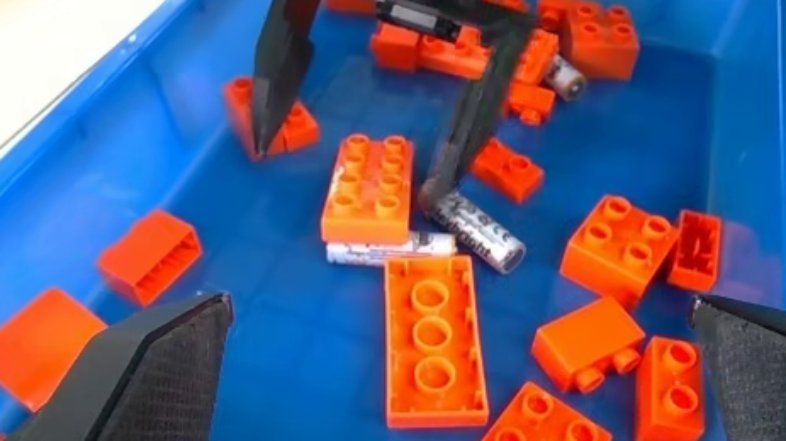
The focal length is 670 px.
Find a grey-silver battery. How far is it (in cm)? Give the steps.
Location: (455, 212)
Edge pixels: (440, 201), (518, 263)
Apparent size = √((518 - 440)² + (263 - 201)²) = 100 px
Real size ≈ 3.6 cm
Distance = focal length × real size / apparent size = 670 × 3.6 / 100 = 24.1 cm
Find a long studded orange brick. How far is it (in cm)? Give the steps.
Location: (369, 202)
Edge pixels: (329, 187), (409, 191)
Apparent size = √((409 - 329)² + (191 - 187)²) = 80 px
Real size ≈ 2.8 cm
Distance = focal length × real size / apparent size = 670 × 2.8 / 80 = 23.4 cm
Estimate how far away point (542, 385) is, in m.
0.208
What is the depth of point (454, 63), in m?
0.294
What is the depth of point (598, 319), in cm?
20.8
